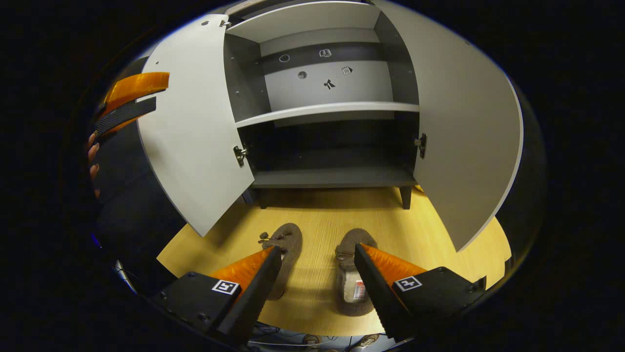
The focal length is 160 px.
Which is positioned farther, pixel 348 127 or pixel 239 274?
pixel 348 127

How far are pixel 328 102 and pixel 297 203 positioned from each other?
0.44 meters

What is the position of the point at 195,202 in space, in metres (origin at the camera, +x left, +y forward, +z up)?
(0.240, 0.245, -0.051)

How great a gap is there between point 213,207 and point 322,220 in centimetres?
29.3

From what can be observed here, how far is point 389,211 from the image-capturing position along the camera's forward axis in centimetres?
41.5

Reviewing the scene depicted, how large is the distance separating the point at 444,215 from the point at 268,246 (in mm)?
341

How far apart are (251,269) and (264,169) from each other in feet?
1.50

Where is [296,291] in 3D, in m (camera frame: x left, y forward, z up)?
(0.038, 0.242, -0.261)

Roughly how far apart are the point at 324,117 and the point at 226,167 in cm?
44.1

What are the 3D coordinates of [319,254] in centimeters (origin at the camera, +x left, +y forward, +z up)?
(-1.3, 33.0, -19.8)

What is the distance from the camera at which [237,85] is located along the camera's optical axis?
13.76 inches

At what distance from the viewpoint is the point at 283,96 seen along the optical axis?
540mm

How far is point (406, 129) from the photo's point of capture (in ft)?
1.23

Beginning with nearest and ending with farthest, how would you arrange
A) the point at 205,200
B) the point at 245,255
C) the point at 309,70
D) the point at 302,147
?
1. the point at 205,200
2. the point at 245,255
3. the point at 309,70
4. the point at 302,147

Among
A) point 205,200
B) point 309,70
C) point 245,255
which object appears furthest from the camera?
point 309,70

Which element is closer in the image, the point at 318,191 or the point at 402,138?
the point at 402,138

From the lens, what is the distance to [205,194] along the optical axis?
0.27m

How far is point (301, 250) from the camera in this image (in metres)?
0.35

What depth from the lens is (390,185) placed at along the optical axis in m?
0.35

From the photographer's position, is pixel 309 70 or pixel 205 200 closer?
pixel 205 200

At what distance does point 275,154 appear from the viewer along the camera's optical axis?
61.9cm

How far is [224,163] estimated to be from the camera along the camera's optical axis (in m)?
0.33

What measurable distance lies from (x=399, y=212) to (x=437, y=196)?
0.19m
